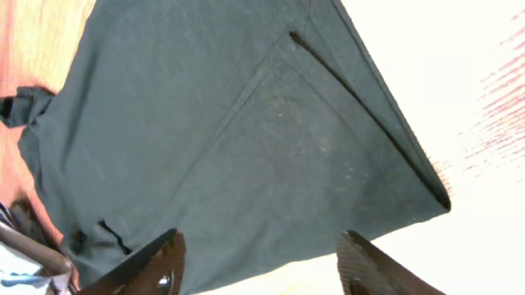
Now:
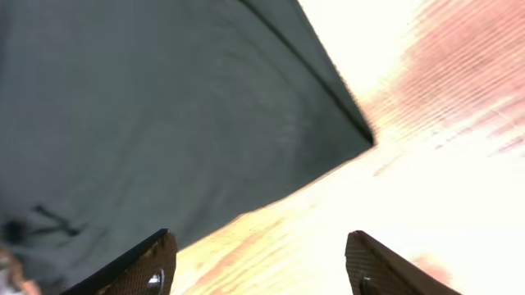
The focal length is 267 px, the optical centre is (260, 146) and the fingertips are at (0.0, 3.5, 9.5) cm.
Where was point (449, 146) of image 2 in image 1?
out of view
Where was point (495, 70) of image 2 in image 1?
out of view
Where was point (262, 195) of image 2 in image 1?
[313, 244]
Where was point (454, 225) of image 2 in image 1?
out of view
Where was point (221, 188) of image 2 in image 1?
[270, 231]
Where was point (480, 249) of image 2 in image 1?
out of view
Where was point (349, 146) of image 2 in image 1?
[417, 207]
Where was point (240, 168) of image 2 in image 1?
[292, 214]
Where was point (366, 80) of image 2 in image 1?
[439, 137]
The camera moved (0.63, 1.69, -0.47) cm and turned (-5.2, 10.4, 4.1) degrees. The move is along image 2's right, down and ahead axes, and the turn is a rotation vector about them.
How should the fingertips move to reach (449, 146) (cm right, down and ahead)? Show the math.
In image 1: out of view, so can't triangulate
Depth ≈ 17.7 cm
Right of the camera ≈ 12.7 cm
Down from the camera ≈ 0.0 cm
From the fingertips = (right, down, depth) - fingertips = (12.7, 0.0, 17.7) - (0.0, 3.5, 9.5) = (12.7, -3.5, 8.2) cm
Between the fingers? no
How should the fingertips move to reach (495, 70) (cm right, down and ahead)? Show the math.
In image 1: out of view, so can't triangulate
Depth ≈ 15.4 cm
Right of the camera = (x - centre x) × depth / focal length = (495 - 260) × 15.4 / 267 = 13.6 cm
Down from the camera = (y - centre y) × depth / focal length = (70 - 146) × 15.4 / 267 = -4.4 cm
From the fingertips = (right, down, depth) - fingertips = (13.6, -4.4, 15.4) - (0.0, 3.5, 9.5) = (13.6, -7.9, 5.9) cm
Between the fingers? no
